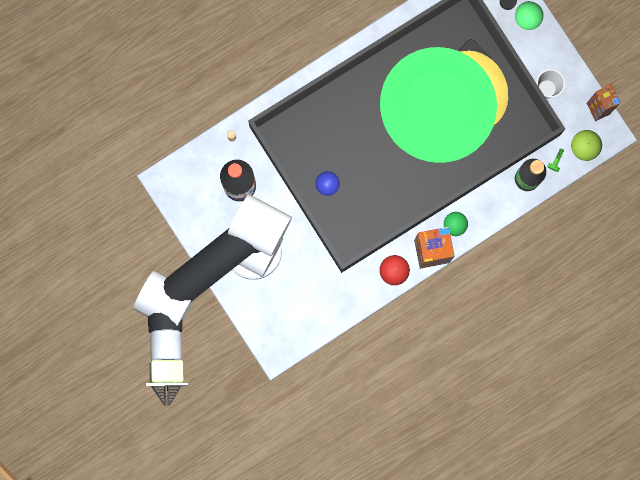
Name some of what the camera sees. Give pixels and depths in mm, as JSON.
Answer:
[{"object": "cup", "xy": [551, 83], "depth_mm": 5101}]

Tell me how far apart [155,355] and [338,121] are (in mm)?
698

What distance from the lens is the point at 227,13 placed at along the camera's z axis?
5.730 metres

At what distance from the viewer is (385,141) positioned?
5090mm

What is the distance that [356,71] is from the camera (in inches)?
200.96

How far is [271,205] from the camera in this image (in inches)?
200.03

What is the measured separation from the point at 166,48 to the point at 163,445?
1.031m

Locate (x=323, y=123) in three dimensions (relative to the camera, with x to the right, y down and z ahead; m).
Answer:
(0.008, -0.271, 5.094)

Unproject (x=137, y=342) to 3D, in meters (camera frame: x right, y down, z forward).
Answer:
(-0.471, 0.264, 5.658)

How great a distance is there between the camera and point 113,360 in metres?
5.654

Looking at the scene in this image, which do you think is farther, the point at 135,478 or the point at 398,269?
the point at 135,478

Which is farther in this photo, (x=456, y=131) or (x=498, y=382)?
(x=498, y=382)

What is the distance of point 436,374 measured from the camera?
565.1 cm

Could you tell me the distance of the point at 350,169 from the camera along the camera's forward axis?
200.20 inches

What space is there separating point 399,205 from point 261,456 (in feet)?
2.979

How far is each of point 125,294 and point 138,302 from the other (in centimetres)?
75.1

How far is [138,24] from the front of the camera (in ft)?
18.792
